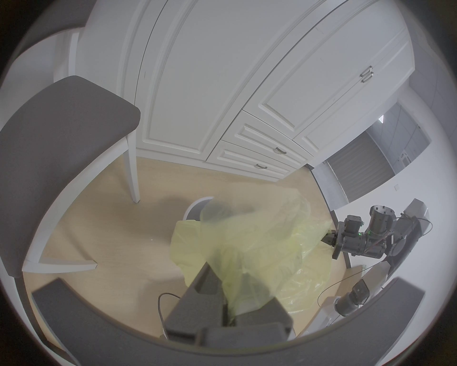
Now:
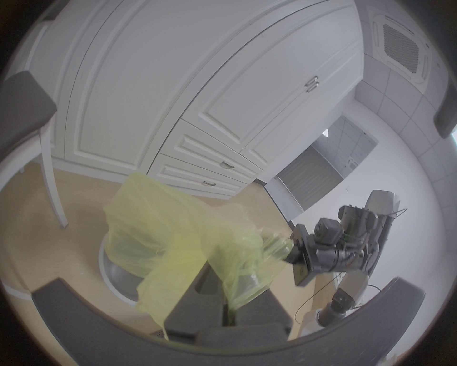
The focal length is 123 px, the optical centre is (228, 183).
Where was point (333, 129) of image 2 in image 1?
[389, 115]
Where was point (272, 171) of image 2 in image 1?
[322, 157]
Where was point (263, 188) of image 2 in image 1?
[310, 172]
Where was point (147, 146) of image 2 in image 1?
[211, 134]
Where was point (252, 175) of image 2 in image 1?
[302, 161]
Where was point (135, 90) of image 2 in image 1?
[201, 86]
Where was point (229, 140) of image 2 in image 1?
[284, 128]
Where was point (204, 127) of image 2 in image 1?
[263, 116]
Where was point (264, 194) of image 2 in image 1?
[310, 178]
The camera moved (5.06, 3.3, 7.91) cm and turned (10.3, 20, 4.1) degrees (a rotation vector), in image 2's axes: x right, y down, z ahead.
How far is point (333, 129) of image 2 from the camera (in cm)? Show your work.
Same point in image 1: (389, 115)
Lens distortion: too large to triangulate
Depth ≈ 317.5 cm
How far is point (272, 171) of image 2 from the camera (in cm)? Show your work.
Same point in image 1: (322, 157)
Lens distortion: too large to triangulate
Depth ≈ 239.8 cm
